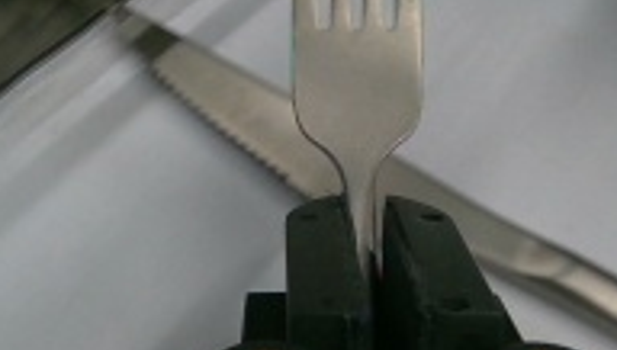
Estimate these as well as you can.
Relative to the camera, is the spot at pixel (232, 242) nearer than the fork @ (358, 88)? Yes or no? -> no
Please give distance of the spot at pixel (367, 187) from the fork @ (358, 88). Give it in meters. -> The 3D distance between the spot at pixel (367, 187) and the fork @ (358, 88) comes to 0.021 m.
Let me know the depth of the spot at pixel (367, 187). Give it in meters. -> The z-distance from the camera to the spot at pixel (367, 187) is 0.114 m.
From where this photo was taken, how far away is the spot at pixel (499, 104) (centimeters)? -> In camera coordinates, the spot at pixel (499, 104) has a depth of 17.6 cm.
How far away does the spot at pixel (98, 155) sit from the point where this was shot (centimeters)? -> Measured from the camera, the spot at pixel (98, 155) is 16.1 cm away.
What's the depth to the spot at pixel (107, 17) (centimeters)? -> In camera coordinates, the spot at pixel (107, 17) has a depth of 18.6 cm.
